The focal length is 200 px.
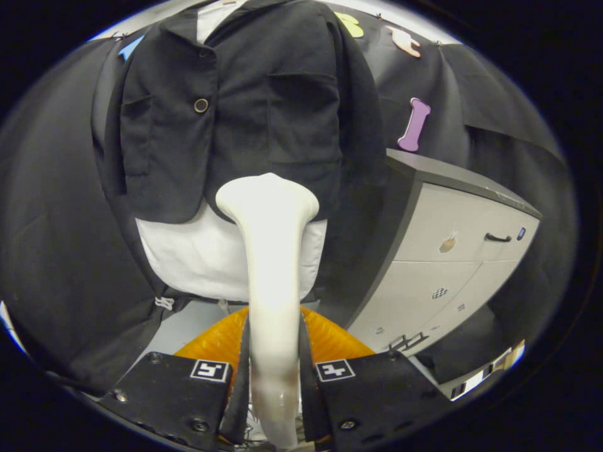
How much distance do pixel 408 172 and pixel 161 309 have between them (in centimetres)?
157.7

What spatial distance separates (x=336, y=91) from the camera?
0.754 feet

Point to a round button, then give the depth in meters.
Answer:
(201, 106), 0.202 meters

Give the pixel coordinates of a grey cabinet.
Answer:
[454,251]

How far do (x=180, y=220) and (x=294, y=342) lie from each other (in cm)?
28.0

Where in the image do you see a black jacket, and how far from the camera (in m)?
(240, 107), 0.217 m

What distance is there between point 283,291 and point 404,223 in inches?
9.25

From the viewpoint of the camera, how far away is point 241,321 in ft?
0.373

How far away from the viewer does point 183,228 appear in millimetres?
300

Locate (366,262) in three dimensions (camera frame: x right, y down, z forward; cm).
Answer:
(12.9, 8.1, 37.8)

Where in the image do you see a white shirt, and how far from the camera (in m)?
(196,254), 0.324 m

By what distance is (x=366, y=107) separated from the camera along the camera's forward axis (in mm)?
248

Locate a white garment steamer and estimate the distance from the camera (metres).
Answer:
(270, 263), 0.135 metres

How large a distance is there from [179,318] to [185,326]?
9.0 cm

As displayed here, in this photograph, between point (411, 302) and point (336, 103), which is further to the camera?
point (411, 302)

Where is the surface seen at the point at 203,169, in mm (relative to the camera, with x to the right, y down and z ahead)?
(-136, -92, 251)

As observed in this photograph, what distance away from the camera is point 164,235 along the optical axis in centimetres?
29.8

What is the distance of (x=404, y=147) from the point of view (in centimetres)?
76.0

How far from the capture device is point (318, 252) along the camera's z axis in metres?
0.312

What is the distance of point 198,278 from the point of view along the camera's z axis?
35.4 centimetres

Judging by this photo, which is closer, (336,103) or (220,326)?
(220,326)

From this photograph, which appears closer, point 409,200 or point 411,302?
point 409,200
